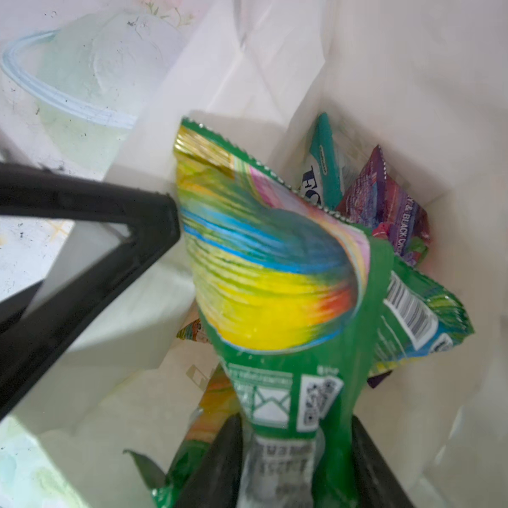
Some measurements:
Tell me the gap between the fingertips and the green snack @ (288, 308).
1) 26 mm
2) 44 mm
2
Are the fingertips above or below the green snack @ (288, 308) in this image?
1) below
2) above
1
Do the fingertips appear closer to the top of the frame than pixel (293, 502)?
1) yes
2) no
1
